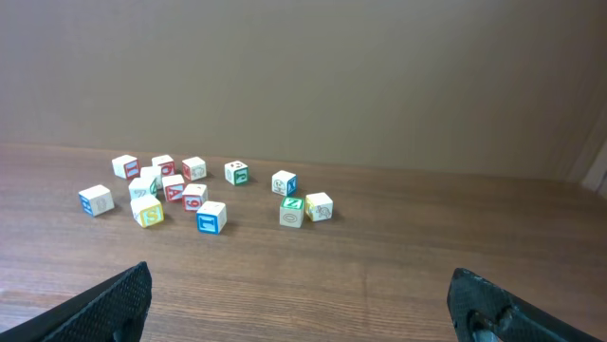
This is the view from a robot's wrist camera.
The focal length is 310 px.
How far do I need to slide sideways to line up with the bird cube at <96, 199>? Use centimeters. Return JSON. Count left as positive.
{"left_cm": 29}
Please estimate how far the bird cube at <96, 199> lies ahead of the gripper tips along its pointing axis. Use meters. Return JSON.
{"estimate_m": 0.30}
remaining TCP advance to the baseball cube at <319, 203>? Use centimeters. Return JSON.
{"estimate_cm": 31}
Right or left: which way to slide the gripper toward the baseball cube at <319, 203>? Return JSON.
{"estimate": "right"}
